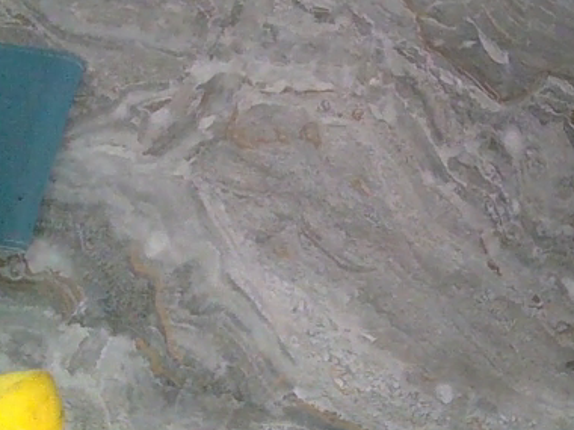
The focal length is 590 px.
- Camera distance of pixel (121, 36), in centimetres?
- The depth is 34.7 cm.
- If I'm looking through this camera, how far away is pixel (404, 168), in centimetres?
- Estimated at 36.2 cm.
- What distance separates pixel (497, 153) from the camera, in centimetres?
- It's about 38.0 cm away.
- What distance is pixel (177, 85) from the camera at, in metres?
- Estimated at 0.346 m.
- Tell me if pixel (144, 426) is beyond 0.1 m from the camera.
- Yes.
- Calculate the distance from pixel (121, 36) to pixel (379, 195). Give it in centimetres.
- 17.6 cm
